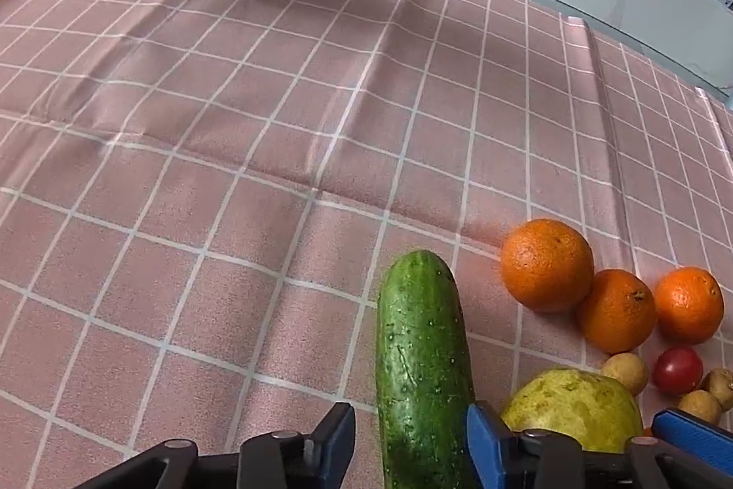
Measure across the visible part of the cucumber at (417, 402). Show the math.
Physical size ~ 3.6 cm
Edges: (376, 408), (474, 395)
Size in pixels = sqrt((474 - 376)**2 + (408 - 395)**2) = 99 px
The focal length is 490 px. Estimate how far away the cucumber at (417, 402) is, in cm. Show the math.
Depth = focal length * physical size / size in pixels = 490 * 3.6 / 99 = 17.8 cm
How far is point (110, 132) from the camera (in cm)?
21.8
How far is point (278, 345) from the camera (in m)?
0.196
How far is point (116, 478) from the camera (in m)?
0.074
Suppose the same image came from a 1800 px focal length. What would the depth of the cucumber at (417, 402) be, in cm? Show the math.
Depth = focal length * physical size / size in pixels = 1800 * 3.6 / 99 = 65.5 cm
